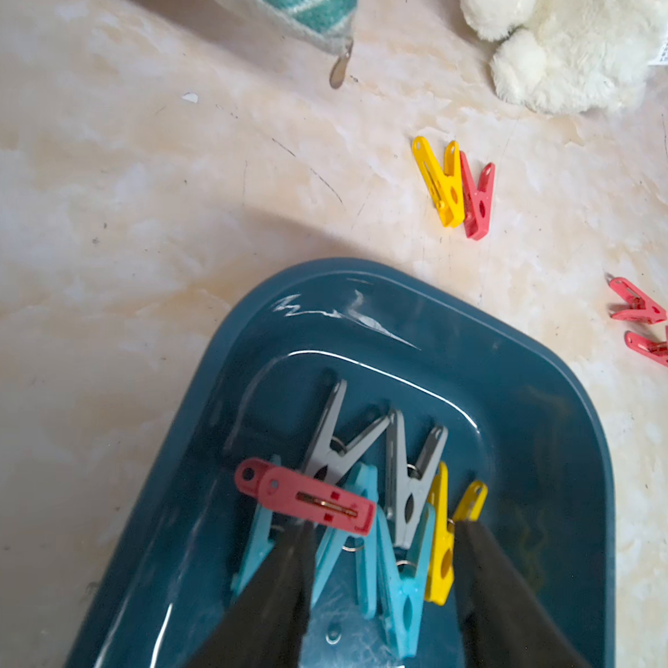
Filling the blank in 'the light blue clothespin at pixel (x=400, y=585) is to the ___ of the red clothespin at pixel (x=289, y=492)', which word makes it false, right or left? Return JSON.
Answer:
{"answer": "left"}
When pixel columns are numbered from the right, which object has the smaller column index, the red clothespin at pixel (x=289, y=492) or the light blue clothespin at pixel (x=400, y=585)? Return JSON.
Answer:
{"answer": "the light blue clothespin"}
